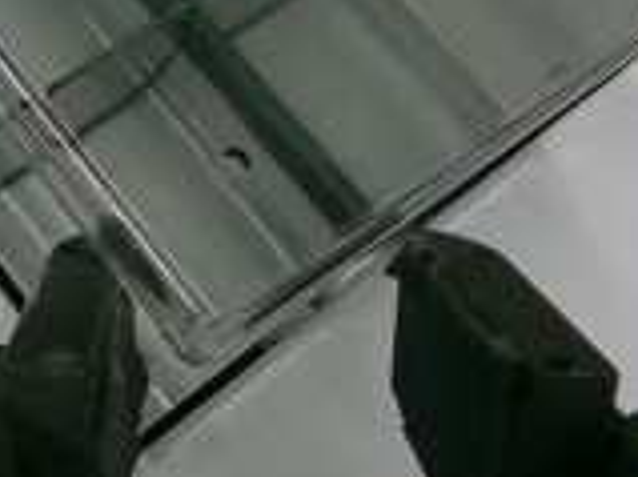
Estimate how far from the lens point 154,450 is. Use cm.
Close to 16.4 centimeters.
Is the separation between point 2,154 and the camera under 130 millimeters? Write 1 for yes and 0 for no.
0
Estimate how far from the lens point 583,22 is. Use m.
Point 583,22 sits about 0.181 meters away.
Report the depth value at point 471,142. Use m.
The camera is 0.199 meters from point 471,142.
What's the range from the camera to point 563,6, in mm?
About 182 millimeters.
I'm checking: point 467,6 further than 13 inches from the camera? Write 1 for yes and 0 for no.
0
